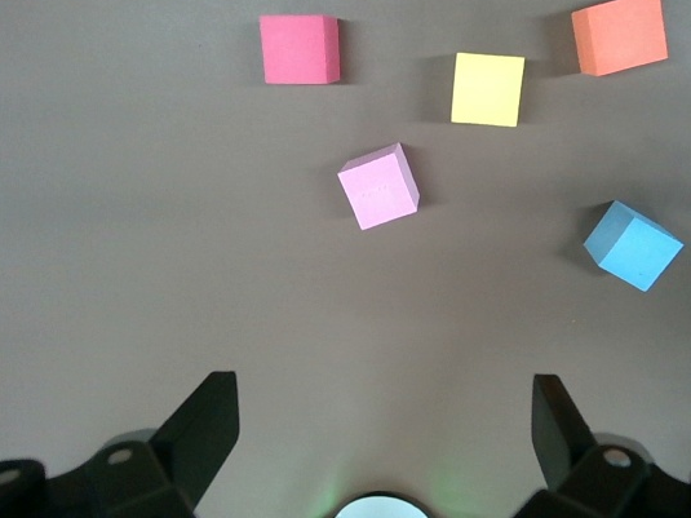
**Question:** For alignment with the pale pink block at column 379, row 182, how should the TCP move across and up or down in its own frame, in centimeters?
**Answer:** Left 2.6 cm / up 6.3 cm.

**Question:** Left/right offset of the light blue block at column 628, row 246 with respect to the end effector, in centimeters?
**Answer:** Right 22.0 cm.

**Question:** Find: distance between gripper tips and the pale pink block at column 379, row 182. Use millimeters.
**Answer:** 338 mm.

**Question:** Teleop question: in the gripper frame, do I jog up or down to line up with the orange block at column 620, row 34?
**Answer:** Up.

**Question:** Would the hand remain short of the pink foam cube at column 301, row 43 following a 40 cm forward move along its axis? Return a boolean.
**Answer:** False

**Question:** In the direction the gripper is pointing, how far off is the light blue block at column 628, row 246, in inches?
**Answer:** 13.1 in.

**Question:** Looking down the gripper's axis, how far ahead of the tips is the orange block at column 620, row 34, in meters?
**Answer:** 0.289 m.

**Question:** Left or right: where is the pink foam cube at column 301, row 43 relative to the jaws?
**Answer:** Left.

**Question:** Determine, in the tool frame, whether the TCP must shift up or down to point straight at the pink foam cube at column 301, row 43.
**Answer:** Up.

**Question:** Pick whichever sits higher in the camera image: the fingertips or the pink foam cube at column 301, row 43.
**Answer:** The pink foam cube at column 301, row 43.

